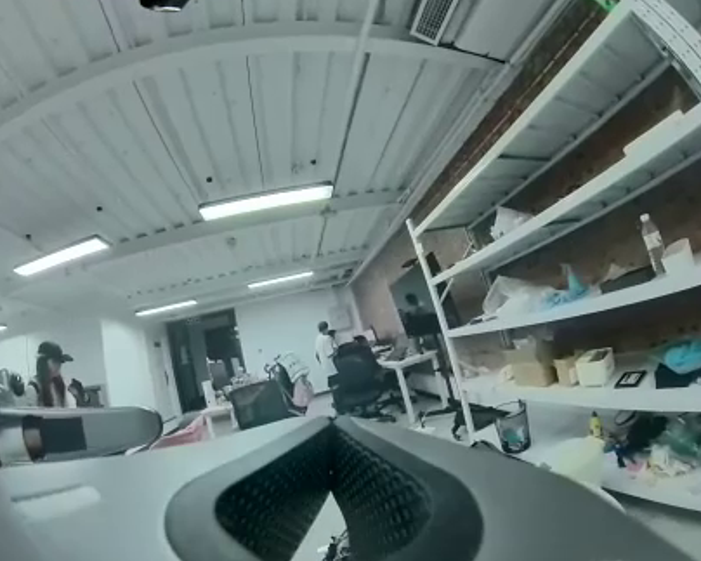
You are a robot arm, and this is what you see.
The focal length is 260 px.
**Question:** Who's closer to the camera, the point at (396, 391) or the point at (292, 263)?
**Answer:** It's the point at (396, 391).

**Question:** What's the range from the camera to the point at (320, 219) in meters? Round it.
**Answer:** 3.5 m.

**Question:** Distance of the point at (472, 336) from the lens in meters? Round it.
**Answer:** About 2.5 m.

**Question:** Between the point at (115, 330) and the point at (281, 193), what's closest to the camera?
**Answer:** Looks like the point at (281, 193).

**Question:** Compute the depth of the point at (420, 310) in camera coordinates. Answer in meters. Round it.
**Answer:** 2.6 m.

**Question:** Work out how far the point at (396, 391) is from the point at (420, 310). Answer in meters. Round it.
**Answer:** Around 1.6 m.

